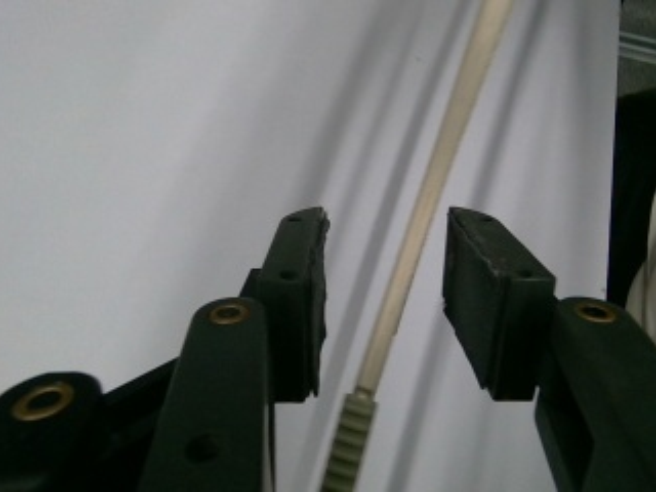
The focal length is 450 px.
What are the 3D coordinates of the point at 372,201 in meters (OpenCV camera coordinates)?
(0.023, -0.023, 0.231)

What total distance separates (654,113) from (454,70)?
0.563 feet

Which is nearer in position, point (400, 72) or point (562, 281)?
point (562, 281)

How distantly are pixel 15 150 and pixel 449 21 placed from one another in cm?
26.4

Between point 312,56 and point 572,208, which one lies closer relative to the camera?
point 572,208

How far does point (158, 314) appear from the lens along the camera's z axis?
211mm

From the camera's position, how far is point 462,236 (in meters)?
0.09

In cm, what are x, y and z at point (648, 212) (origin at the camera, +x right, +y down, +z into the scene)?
(21.9, -2.3, 28.8)

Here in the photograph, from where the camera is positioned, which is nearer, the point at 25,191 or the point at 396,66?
the point at 25,191

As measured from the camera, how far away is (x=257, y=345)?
69 millimetres

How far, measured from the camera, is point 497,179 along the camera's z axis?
234 millimetres

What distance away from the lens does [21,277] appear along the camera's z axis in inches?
8.69

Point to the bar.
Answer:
[435, 175]

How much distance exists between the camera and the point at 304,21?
0.921ft

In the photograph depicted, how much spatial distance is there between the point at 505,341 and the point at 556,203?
0.18 m

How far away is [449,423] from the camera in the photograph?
0.19 m

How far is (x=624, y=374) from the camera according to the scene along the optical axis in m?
0.06

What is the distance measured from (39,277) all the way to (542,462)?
243mm
